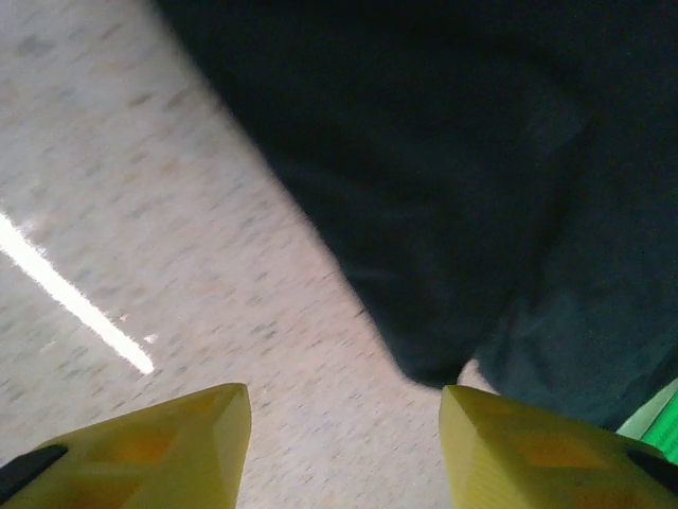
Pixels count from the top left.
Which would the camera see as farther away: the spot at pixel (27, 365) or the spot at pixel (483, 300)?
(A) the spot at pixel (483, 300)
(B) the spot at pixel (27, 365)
(A)
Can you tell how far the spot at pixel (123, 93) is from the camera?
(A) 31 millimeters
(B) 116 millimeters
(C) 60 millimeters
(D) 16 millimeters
(B)
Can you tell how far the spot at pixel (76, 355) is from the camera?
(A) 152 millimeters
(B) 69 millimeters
(A)
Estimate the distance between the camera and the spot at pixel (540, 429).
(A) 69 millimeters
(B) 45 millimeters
(A)
